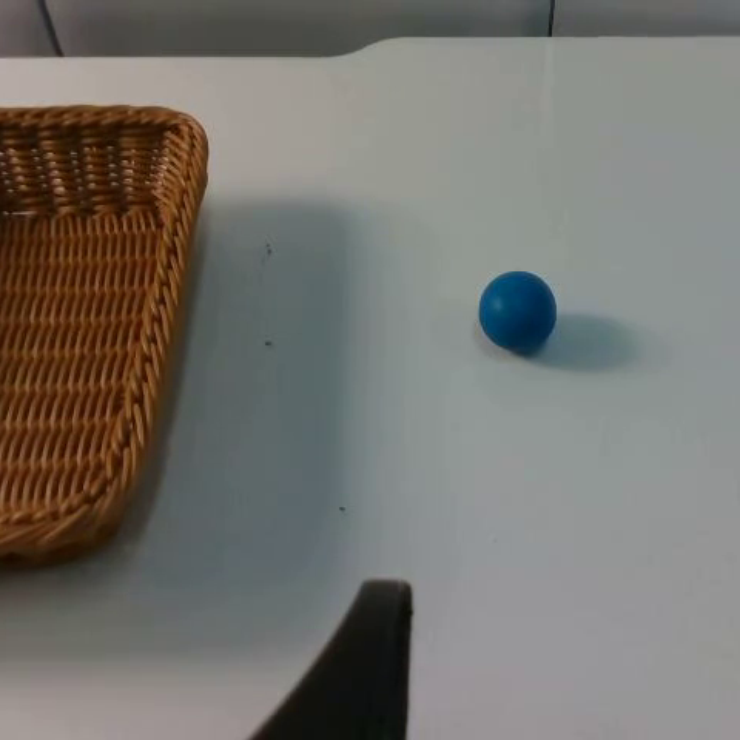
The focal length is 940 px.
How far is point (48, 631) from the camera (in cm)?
41.5
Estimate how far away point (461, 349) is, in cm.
52.4
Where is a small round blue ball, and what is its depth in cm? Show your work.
Position in the image: (517, 310)
Edges: (481, 292), (554, 329)
Size in pixels = √((554 − 481)² + (329 − 292)²) = 82 px
Real size ≈ 4.4 cm
Distance = focal length × real size ÷ size in pixels = 940 × 4.4 ÷ 82 = 50.4 cm
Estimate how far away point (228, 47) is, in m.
0.784
